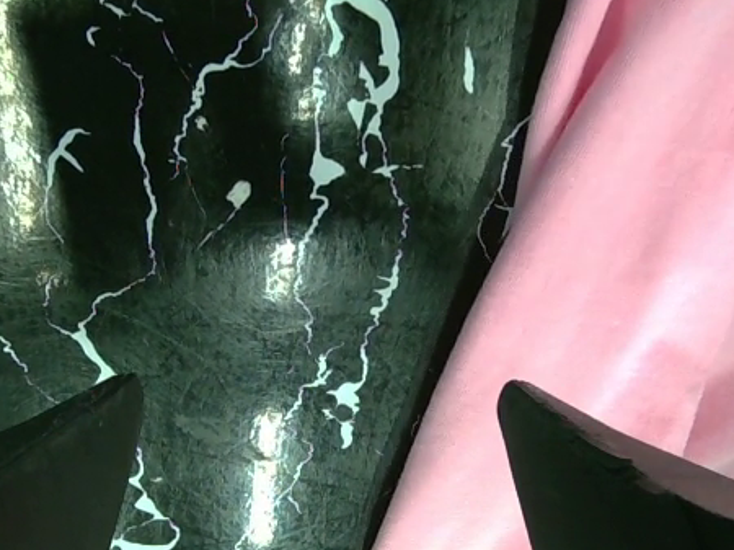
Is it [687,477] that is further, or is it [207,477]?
[207,477]

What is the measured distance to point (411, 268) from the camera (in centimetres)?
17.1

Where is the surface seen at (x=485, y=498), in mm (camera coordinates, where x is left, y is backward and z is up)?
(-40, -212, -75)

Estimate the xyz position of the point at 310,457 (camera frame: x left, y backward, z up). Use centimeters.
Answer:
(1.8, -19.7, -5.8)

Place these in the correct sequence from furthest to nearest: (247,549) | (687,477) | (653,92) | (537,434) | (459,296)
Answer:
(247,549) > (459,296) > (653,92) > (537,434) > (687,477)

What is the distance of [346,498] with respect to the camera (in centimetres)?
21.1

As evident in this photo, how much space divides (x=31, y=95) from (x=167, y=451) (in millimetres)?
105

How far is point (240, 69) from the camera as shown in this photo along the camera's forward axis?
136mm

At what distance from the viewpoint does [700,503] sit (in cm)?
8.0

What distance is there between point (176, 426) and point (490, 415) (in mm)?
94

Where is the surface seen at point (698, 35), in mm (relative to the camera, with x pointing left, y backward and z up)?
(-73, -147, 53)

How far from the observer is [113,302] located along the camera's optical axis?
0.155 m

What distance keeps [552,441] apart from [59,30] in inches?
4.89

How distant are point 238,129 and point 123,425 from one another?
0.070 m

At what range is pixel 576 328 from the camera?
184 mm

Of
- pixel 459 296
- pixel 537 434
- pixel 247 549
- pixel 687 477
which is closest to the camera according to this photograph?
pixel 687 477

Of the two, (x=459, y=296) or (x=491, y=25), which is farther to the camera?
(x=459, y=296)

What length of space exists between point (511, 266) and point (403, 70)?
5.8 cm

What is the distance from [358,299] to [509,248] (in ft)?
0.137

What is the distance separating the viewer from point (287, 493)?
20.3 centimetres

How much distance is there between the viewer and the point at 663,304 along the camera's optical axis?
0.187 metres

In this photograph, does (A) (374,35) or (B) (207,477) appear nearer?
(A) (374,35)

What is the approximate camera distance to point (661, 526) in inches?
3.16
